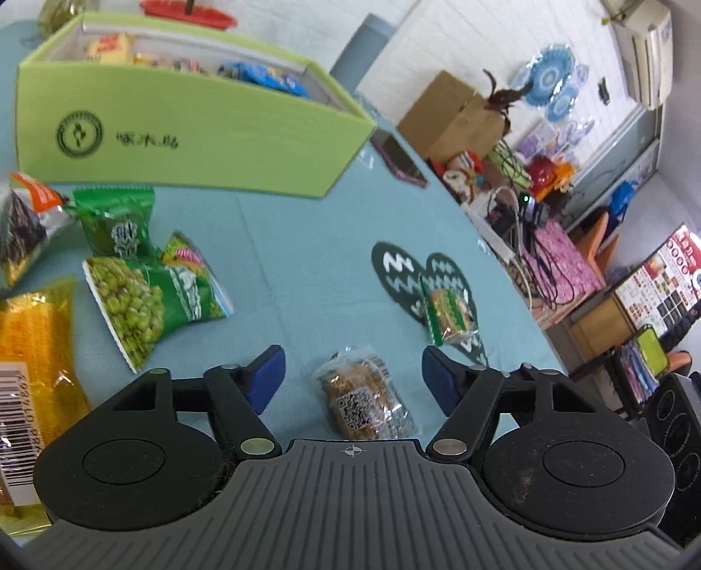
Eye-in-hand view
The image puts the spot at column 507, row 361 at a depth of 328 mm.
The spot at column 444, row 33 lies at roughly 687 mm from the camera.
Looking through the camera, the spot at column 224, row 318 is about 180 mm away.
The estimated depth of the spot at column 417, row 114 from the camera is 871 mm.
The spot at column 490, row 20 is at a depth of 672 mm.
Between the spot at column 593, row 179 and the spot at column 238, row 22, the greater distance from the camera belongs to the spot at column 593, row 179.
The real-world distance between the spot at column 224, row 318 and the spot at column 417, row 114 is approximately 890 mm.
Straight-line distance, the spot at column 490, row 20 to the spot at column 593, row 179: 1889 mm.
